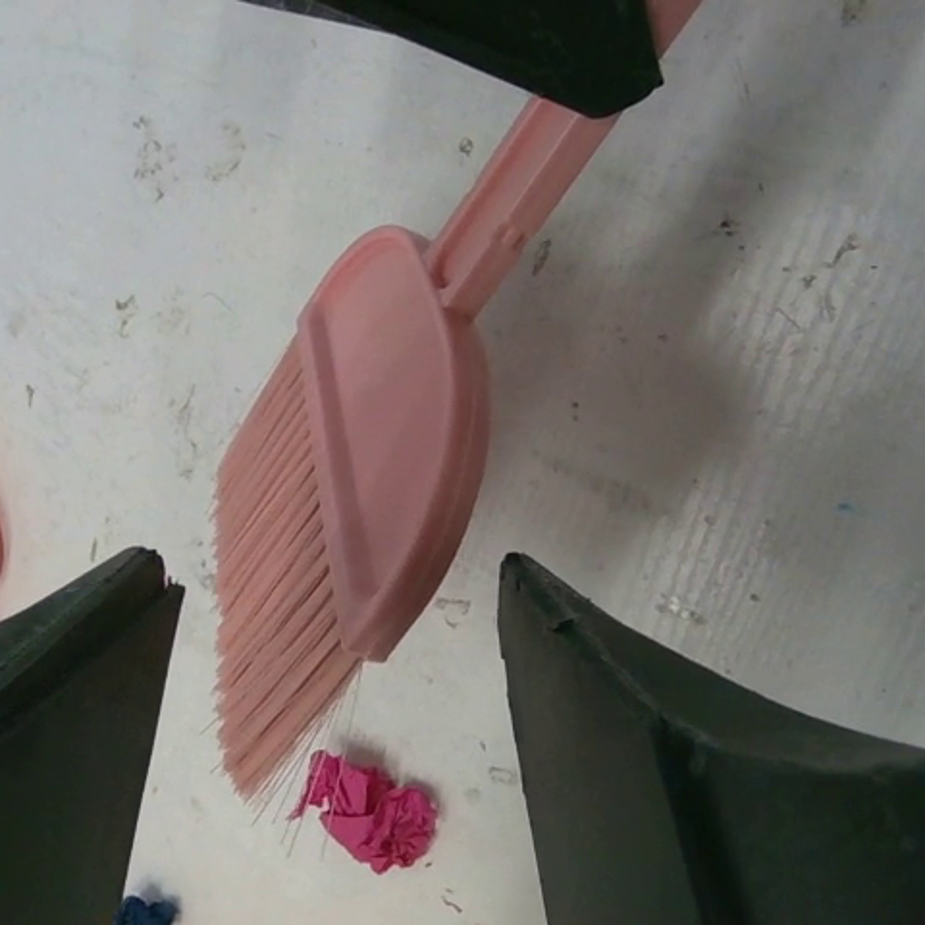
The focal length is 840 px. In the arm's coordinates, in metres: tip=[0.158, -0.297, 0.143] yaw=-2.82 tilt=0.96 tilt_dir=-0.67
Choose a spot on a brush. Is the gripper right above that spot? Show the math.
Brush: at (347, 482)
Where the gripper would land: (378, 553)
Error right in the image ≈ -0.018 m
Error up in the image ≈ 0.010 m
Image right, in the arm's axes = (cos(yaw), sin(yaw)) = (cos(-2.82), sin(-2.82)) = (-0.949, -0.316)
Image up, in the arm's axes = (-sin(yaw), cos(yaw)) = (0.316, -0.949)
Move = error right · image right + error up · image up = -0.018 · (-0.949, -0.316) + 0.010 · (0.316, -0.949) = (0.020, -0.004) m
Goal = tip + move = (0.158, -0.297) + (0.020, -0.004) = (0.178, -0.301) m
Length of the move = √(0.020² + (-0.004)²) = 0.02040 m
Lined up (within 0.02 m)? 0.02040 ≥ 0.02, so no
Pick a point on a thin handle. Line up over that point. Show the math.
Thin handle: at (546, 149)
Where the gripper would land: (378, 553)
Error right in the image ≈ 0.020 m
Error up in the image ≈ 0.077 m
Image right, in the arm's axes = (cos(yaw), sin(yaw)) = (cos(-2.82), sin(-2.82)) = (-0.949, -0.316)
Image up, in the arm's axes = (-sin(yaw), cos(yaw)) = (0.316, -0.949)
Move = error right · image right + error up · image up = 0.020 · (-0.949, -0.316) + 0.077 · (0.316, -0.949) = (0.005, -0.079) m
Goal = tip + move = (0.158, -0.297) + (0.005, -0.079) = (0.163, -0.376) m
Length of the move = √(0.005² + (-0.079)²) = 0.079 m
Lined up to begin with (within 0.02 m)? 0.079 ≥ 0.02, so no
